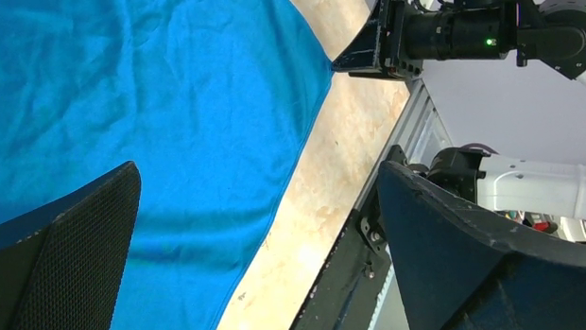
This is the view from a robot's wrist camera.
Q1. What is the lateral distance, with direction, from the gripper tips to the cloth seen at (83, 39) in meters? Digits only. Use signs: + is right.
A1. -0.152

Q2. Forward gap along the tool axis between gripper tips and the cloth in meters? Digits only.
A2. 0.198

